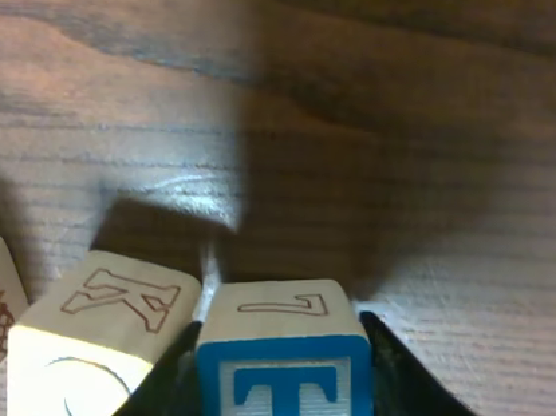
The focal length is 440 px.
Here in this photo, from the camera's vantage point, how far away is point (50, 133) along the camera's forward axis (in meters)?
0.096

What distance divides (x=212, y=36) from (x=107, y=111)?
0.028 meters

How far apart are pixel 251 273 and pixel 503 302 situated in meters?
0.059

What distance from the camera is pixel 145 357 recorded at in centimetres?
8.1

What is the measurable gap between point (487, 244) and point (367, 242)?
0.026m

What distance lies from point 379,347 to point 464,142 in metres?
0.044

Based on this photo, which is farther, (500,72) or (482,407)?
(482,407)

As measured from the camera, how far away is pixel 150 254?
106mm

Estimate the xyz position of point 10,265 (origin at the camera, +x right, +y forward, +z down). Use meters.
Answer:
(-0.068, 0.109, 0.015)

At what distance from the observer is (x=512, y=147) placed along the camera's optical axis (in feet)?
0.289

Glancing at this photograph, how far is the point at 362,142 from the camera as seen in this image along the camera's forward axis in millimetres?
91

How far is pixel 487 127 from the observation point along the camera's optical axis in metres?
0.087

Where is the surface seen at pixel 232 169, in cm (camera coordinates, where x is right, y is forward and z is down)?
(-1.0, 9.5, -0.9)

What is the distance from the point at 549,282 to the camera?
98 millimetres

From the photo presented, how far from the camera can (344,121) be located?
8.9 centimetres

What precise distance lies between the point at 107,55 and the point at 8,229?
2.04 inches

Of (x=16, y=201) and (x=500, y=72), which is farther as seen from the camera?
(x=16, y=201)

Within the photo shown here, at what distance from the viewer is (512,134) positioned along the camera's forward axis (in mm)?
87

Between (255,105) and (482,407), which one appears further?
(482,407)

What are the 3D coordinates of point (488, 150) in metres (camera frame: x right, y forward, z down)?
(0.043, 0.089, -0.012)
